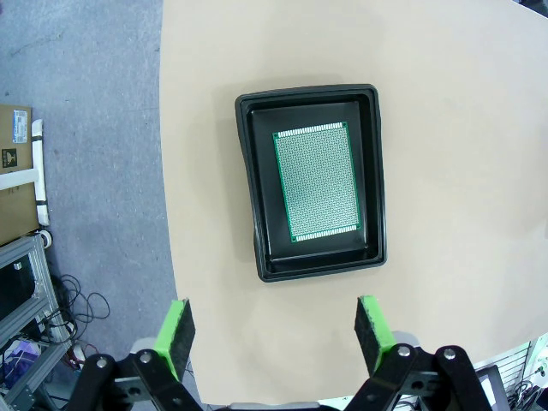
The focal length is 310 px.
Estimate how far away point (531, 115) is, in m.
0.321
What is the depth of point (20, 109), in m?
0.982
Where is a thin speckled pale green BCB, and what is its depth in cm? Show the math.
Location: (316, 181)
Edges: (309, 126), (327, 235)
Span in the image = √((327 - 309)² + (235 - 126)²) = 110 px
Actual span ≈ 12.0 cm
Distance = focal length × actual span / span in the image = 310 × 12.0 / 110 = 33.8 cm
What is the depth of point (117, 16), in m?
1.017
